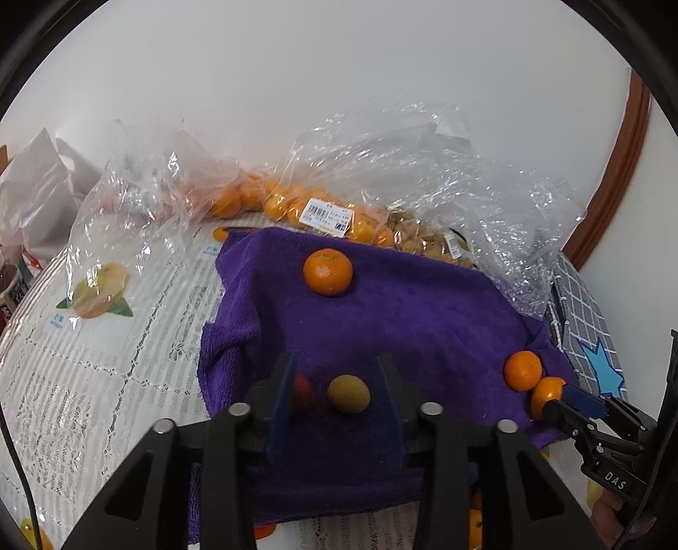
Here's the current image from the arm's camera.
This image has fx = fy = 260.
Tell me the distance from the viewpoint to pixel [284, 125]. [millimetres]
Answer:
307 mm.
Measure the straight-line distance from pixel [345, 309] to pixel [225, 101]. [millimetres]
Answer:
332 mm.
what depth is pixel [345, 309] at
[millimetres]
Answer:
220 mm.
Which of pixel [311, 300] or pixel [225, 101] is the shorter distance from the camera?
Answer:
Pixel [311, 300].
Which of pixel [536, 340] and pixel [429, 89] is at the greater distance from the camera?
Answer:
Pixel [429, 89].
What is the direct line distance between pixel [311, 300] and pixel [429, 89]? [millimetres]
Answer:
347 mm.
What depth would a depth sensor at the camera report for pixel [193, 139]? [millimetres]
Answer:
213 mm.
